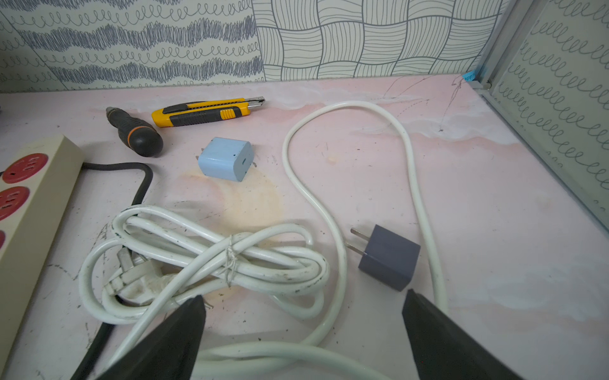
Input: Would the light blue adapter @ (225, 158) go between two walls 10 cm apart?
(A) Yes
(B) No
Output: A
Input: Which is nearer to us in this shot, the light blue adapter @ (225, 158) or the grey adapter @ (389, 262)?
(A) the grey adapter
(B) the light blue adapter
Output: A
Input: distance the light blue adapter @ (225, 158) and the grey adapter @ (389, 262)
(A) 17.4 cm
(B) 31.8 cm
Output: A
